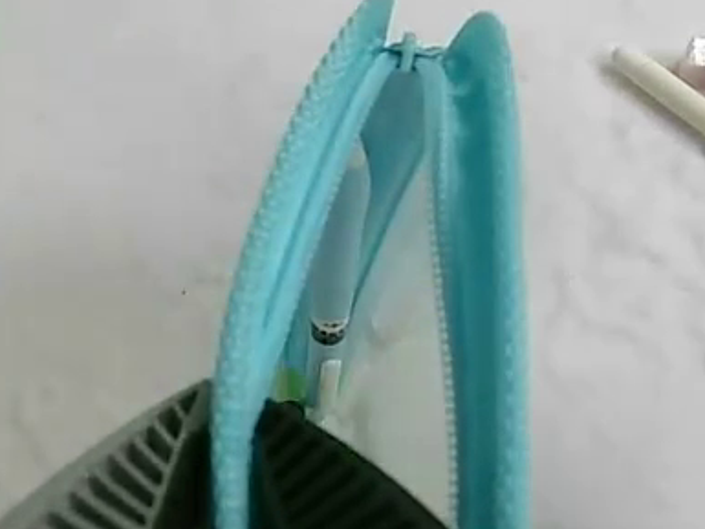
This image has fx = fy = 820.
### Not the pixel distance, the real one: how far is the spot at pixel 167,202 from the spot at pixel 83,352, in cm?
7.4 cm

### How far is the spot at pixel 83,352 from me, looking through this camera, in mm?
329 mm

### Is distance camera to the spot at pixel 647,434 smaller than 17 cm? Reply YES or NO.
NO

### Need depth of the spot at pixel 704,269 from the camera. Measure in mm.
347 mm

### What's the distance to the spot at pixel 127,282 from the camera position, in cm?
34.1 cm

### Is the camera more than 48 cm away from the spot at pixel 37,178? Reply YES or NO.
NO

